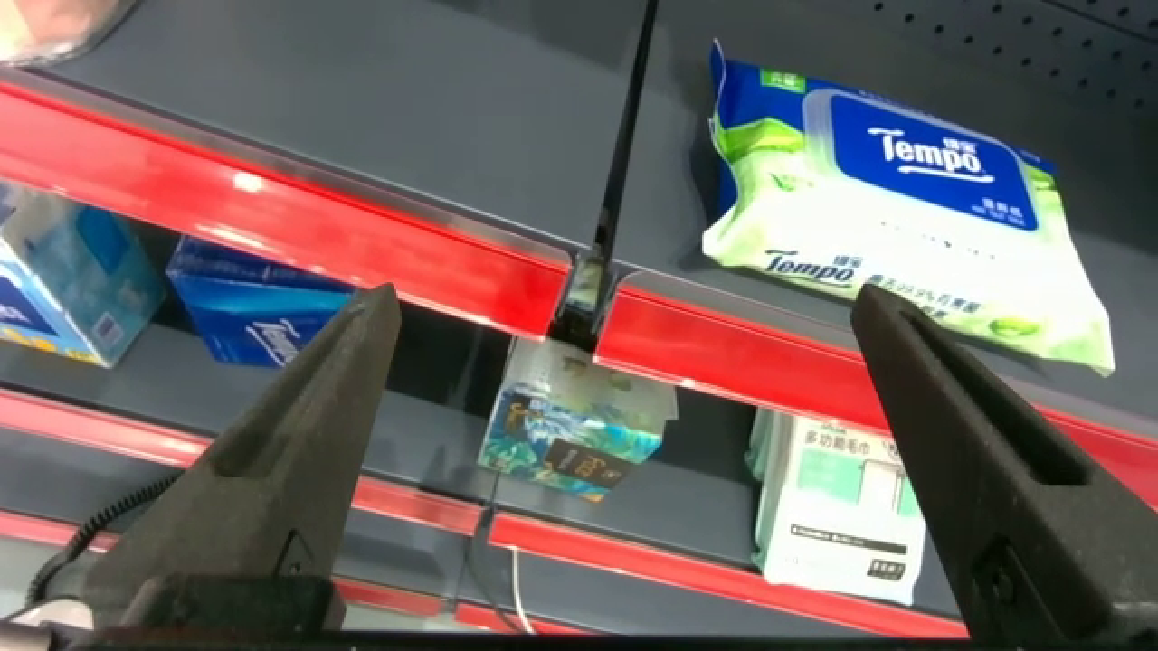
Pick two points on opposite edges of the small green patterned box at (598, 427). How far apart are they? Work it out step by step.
Physical size: about 13.8 cm
Edges: (498, 397), (657, 446)
Size in the image = sqrt((657 - 498)^2 + (446 - 397)^2) = 166 px
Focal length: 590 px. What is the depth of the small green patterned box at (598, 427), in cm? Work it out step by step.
Distance from the camera = focal length * physical size / size in the image = 590 * 13.8 / 166 = 49.0 cm
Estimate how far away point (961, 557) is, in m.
0.086
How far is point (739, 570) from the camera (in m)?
0.640
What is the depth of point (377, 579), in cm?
91.9
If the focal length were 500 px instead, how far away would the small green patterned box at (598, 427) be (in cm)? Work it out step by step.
Distance from the camera = focal length * physical size / size in the image = 500 * 13.8 / 166 = 41.6 cm
